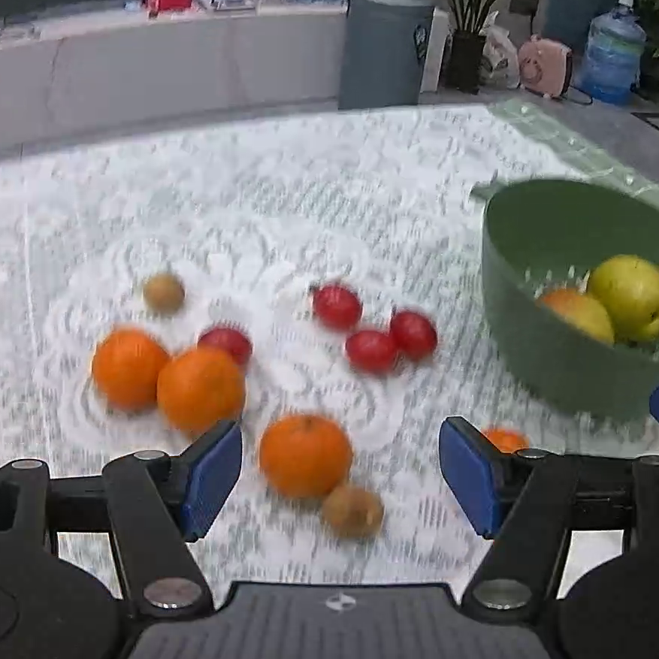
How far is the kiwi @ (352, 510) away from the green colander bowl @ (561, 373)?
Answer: Straight-line distance, the kiwi @ (352, 510) to the green colander bowl @ (561, 373): 13.7 cm.
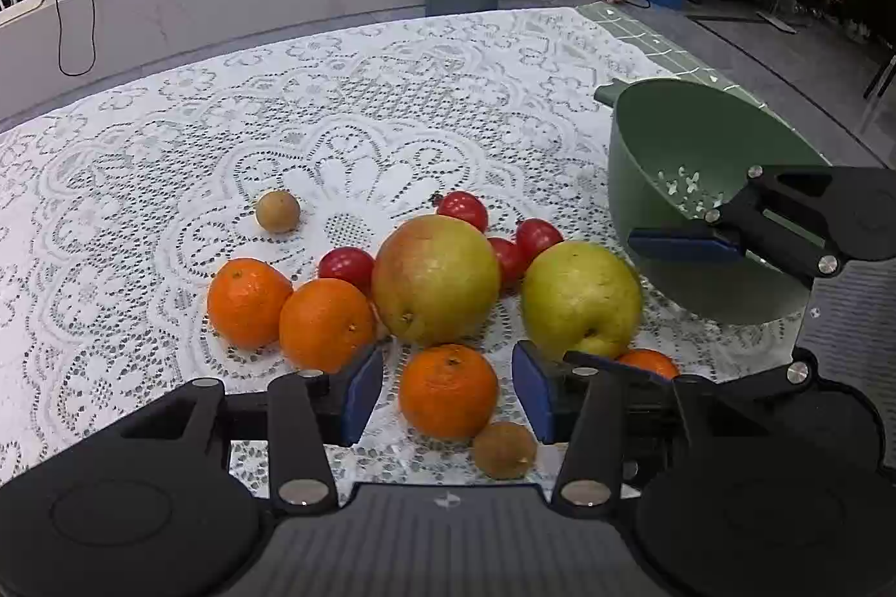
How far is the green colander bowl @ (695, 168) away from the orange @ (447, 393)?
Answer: Straight-line distance, the green colander bowl @ (695, 168) to the orange @ (447, 393): 29.0 cm.
